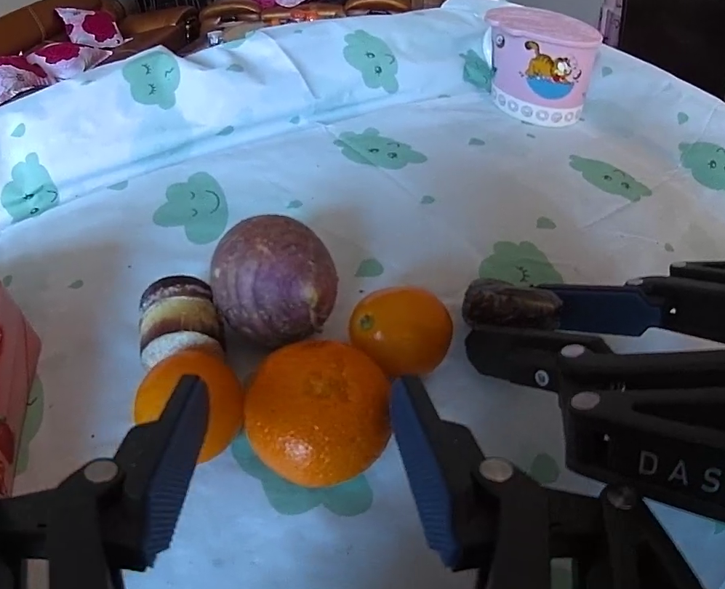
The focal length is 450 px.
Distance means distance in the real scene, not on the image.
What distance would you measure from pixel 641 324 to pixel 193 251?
206mm

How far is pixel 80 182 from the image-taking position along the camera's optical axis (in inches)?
9.87

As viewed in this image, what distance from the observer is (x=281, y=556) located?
11.6 centimetres

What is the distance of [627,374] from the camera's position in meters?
0.09

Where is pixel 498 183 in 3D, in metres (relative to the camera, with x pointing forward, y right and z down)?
(0.260, 0.085, -0.067)

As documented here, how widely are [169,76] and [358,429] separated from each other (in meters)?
0.29

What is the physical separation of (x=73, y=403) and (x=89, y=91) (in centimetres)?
23.5

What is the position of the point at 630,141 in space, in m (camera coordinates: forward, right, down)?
(0.316, 0.235, -0.125)

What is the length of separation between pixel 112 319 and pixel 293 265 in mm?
98

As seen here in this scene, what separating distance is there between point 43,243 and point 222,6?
10.504 ft

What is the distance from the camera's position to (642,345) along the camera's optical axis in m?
0.17

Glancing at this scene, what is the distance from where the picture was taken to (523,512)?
0.221 feet

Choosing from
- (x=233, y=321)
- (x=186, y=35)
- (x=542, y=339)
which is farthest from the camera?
(x=186, y=35)

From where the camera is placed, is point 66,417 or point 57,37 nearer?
point 66,417

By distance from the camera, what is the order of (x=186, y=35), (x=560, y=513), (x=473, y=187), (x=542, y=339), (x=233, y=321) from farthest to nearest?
(x=186, y=35) > (x=473, y=187) > (x=233, y=321) > (x=542, y=339) > (x=560, y=513)

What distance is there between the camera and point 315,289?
14.9cm

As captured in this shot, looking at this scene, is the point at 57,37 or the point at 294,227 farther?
the point at 57,37

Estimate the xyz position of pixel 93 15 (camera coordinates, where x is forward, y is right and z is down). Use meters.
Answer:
(2.068, -1.684, -1.819)

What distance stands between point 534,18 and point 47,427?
1.401 feet

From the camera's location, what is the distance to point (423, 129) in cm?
31.1

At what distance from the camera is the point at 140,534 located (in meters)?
0.06

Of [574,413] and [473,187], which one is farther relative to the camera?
[473,187]

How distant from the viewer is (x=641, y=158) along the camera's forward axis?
300 millimetres
